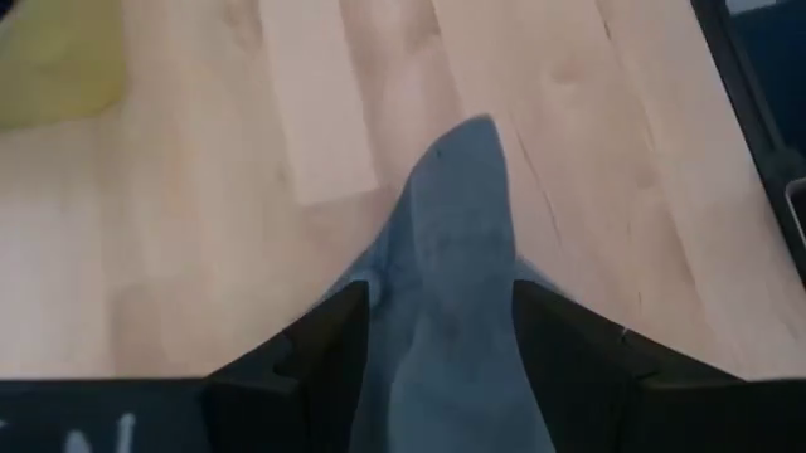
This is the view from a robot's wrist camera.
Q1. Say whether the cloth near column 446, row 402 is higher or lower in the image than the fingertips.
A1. lower

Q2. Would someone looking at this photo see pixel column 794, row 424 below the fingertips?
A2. yes

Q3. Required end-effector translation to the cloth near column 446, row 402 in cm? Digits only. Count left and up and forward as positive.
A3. (-0.8, -7.9, 4.9)

